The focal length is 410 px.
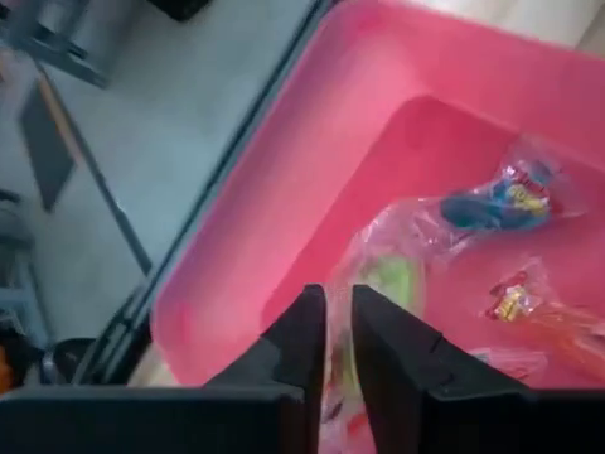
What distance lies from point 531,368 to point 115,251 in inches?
81.26

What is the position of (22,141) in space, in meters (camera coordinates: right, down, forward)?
(-2.143, -0.650, 3.084)

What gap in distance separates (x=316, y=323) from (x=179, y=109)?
1998 mm

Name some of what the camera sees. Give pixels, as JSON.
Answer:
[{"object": "clear wrapper", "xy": [347, 300]}]

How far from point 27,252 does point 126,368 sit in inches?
113.13

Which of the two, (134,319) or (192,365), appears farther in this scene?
(134,319)

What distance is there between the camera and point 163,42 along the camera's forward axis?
2.136m

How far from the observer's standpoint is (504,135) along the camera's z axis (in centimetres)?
18.4

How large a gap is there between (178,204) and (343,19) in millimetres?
1663

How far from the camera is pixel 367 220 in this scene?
21.9 centimetres

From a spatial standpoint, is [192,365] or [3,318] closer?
[192,365]

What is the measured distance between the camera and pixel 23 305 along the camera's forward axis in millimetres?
2340

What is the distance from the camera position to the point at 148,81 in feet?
7.025

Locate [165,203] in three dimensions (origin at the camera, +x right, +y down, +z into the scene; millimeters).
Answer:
(-606, -103, 1804)

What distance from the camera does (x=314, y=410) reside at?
0.249ft

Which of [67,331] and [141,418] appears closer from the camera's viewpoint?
[141,418]

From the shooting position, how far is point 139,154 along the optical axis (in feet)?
6.677

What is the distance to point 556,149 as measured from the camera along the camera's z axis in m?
0.170
